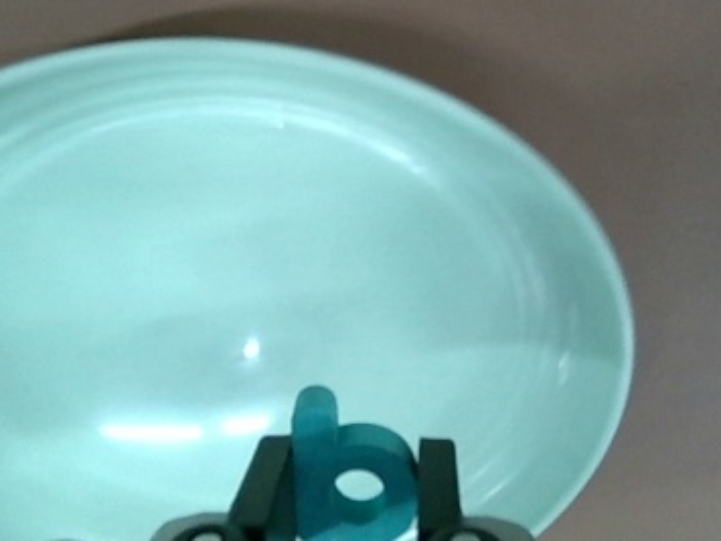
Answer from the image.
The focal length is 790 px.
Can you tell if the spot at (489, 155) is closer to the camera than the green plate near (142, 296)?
Yes

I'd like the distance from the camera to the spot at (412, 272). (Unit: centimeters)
Roughly 19.7 centimeters

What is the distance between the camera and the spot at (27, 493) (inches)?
Roughly 9.1 inches

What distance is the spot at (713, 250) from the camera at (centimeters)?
Roughly 20.5 centimeters

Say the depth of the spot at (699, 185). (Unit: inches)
Roughly 7.6 inches

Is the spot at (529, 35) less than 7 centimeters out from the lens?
No

